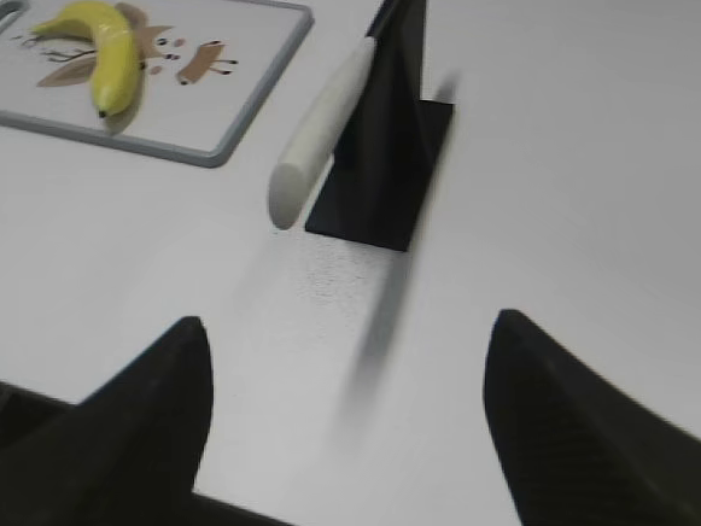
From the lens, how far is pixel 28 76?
1.830 feet

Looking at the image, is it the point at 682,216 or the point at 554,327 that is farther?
the point at 682,216

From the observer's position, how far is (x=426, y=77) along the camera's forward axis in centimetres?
52.7

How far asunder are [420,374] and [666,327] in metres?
0.158

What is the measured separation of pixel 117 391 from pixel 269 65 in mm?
501

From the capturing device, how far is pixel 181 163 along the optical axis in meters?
0.488

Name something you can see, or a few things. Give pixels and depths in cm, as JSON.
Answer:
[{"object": "handle", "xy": [321, 128], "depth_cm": 28.6}, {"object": "black stand", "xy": [385, 151], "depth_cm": 41.2}]

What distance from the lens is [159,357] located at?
0.317ft

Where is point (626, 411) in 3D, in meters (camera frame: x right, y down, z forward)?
(0.037, 0.020, 0.081)

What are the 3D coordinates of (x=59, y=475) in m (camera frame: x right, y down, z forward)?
(-0.033, 0.024, 0.070)

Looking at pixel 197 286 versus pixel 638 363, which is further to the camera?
pixel 197 286

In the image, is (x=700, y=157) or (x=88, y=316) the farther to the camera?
(x=700, y=157)

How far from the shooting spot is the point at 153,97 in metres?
0.529

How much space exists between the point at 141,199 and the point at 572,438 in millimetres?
437

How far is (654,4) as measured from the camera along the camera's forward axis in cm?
56.3

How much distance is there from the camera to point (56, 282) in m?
0.427

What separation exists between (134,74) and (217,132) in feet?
0.323

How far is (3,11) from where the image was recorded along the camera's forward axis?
0.624 m
